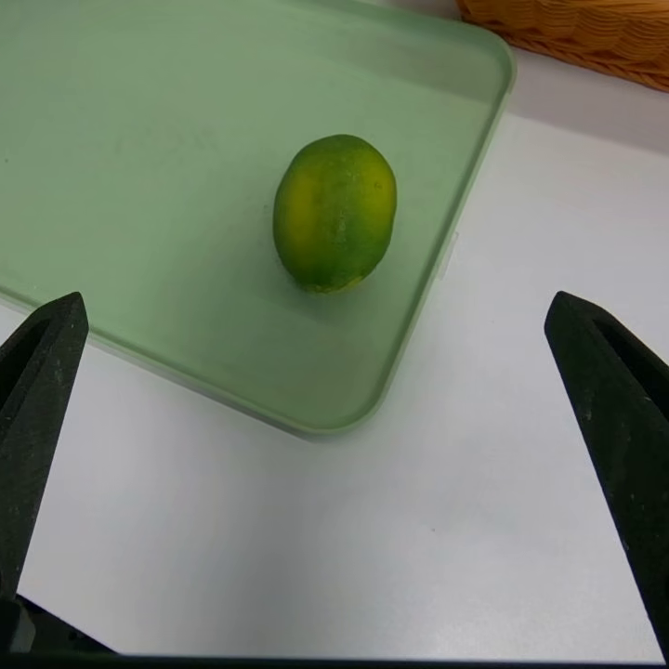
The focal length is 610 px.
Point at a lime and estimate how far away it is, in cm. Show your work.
Position in the image: (334, 213)
Endpoints: (322, 293), (345, 133)
Size in pixels = √((345 − 322)² + (293 − 133)²) = 162 px
Physical size ≈ 8.2 cm
Distance from the camera = focal length × physical size / size in pixels = 610 × 8.2 / 162 = 30.9 cm
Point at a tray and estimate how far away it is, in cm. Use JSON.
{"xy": [80, 187], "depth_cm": 39.2}
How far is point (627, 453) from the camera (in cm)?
9.1
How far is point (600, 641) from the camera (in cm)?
28.0
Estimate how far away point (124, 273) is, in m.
0.37
